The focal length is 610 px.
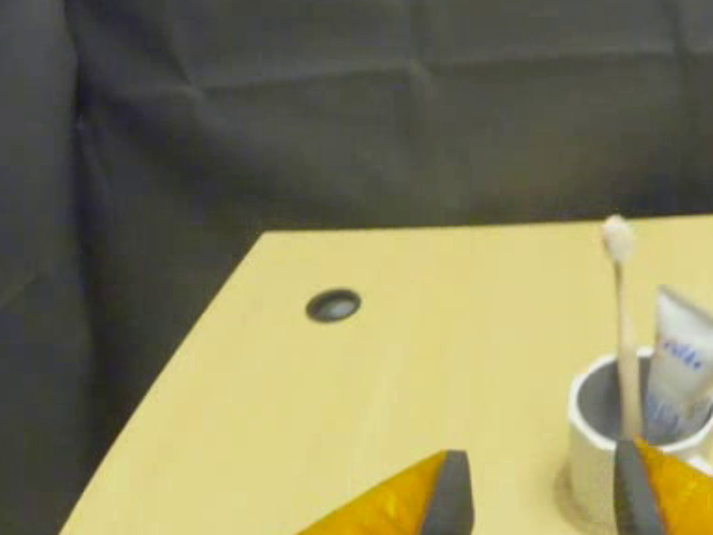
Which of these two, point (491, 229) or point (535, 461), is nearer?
point (535, 461)

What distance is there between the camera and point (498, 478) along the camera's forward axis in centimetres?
35.6

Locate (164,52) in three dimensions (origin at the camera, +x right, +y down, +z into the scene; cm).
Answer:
(-31.7, -35.3, 83.8)

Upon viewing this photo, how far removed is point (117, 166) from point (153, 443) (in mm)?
679

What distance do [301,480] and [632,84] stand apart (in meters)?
0.614

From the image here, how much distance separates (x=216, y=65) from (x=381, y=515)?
0.829m

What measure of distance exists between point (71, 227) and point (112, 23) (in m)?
0.393

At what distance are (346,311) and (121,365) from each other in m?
0.765

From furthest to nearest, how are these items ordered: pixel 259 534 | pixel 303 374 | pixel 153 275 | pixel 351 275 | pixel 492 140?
pixel 153 275 > pixel 492 140 > pixel 351 275 > pixel 303 374 > pixel 259 534

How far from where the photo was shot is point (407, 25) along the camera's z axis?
70.1 cm

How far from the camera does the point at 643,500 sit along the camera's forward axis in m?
0.109

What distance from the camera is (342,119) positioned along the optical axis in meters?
0.798

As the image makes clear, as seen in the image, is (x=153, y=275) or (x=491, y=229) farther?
(x=153, y=275)

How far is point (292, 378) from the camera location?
49.0 centimetres

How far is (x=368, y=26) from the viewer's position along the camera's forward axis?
0.719 meters

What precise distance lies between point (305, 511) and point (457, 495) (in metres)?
0.279

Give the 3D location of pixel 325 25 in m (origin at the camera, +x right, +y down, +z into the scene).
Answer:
(-0.056, -0.359, 0.736)

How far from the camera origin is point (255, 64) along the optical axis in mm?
798

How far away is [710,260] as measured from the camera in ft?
1.622

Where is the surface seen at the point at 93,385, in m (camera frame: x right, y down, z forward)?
(-0.512, 0.261, 1.041)

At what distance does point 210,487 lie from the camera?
399 millimetres

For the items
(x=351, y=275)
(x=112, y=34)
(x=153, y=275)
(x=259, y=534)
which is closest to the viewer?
(x=259, y=534)
